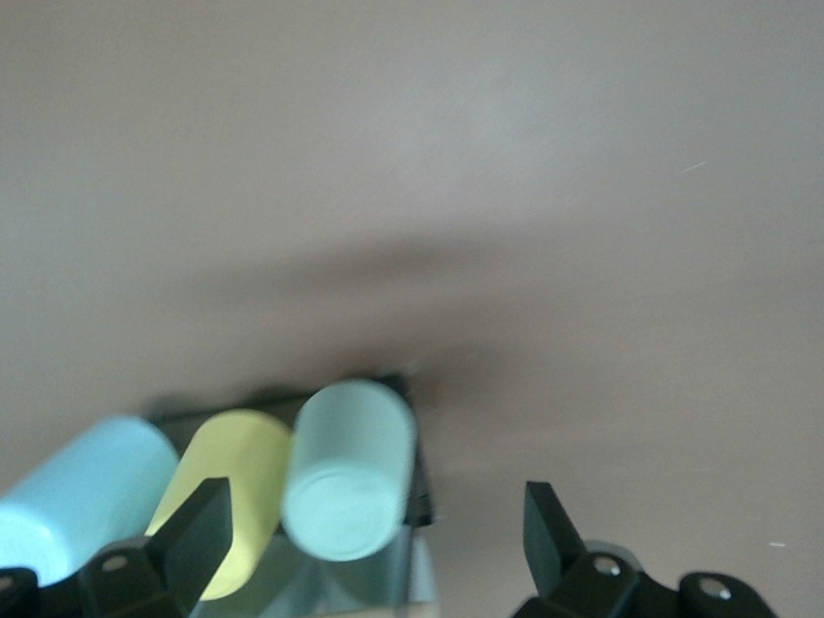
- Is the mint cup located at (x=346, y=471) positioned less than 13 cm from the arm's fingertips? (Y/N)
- Y
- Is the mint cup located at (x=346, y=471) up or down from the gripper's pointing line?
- down
